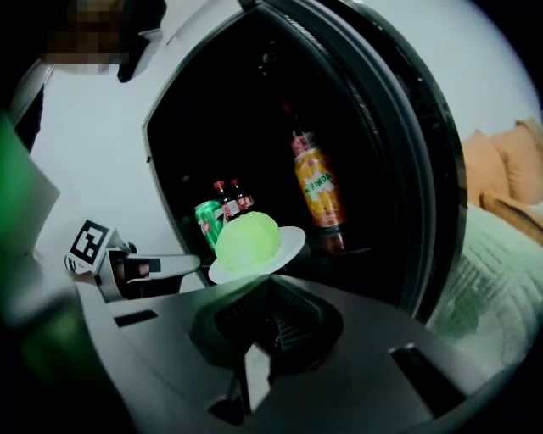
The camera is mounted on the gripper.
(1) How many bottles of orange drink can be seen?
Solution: One
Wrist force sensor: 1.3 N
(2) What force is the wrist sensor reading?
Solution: 1.3 N
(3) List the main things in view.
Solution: A green can, small dark bottles with red caps, a bottle of orange drink, a round pale green object on a white dish, a black-and-white square marker and parts of a gripper.
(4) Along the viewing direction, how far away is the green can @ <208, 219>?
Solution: 24.5 centimetres or so.
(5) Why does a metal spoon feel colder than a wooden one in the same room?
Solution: Metal conducts heat away from your hand faster than wood does.
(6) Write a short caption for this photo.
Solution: A robot's wrist camera looks toward a dark compartment holding drinks, with a round pale green object on a white dish in front.
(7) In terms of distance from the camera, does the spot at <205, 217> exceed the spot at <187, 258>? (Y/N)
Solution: Y
